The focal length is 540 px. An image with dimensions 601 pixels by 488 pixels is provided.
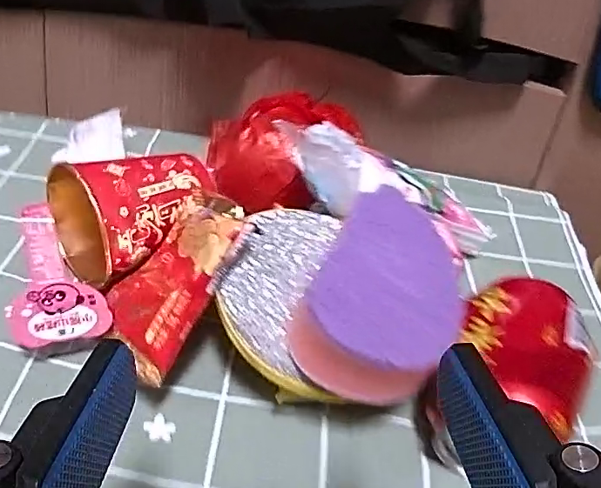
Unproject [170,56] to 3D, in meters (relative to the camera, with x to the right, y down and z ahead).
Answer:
(-0.102, -0.147, 0.395)

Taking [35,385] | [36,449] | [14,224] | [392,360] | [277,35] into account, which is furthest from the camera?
[277,35]

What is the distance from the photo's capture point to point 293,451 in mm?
226

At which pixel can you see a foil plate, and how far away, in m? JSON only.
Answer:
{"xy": [262, 289], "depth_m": 0.228}

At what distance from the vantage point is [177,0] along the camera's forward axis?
1.156ft

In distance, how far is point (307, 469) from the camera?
219mm

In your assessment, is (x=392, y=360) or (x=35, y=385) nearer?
(x=392, y=360)

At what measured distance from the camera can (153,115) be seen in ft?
1.396

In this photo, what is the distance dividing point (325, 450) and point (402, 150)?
0.924 ft

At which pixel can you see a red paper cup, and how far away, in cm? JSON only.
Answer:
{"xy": [127, 215], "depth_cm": 26.2}

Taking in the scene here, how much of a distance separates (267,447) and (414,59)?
0.279 metres

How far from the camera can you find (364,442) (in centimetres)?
23.5

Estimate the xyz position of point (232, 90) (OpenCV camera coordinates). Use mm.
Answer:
(-54, -122, 412)

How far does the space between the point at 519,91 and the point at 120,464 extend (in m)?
0.392

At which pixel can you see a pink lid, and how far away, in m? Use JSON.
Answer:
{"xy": [59, 319], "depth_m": 0.239}

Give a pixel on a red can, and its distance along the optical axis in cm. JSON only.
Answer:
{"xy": [532, 350], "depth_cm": 23.2}

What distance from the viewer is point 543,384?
210mm

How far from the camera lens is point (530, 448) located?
8.1cm

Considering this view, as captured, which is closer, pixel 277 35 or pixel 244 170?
pixel 244 170

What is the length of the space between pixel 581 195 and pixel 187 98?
0.371 metres

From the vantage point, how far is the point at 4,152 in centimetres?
36.6
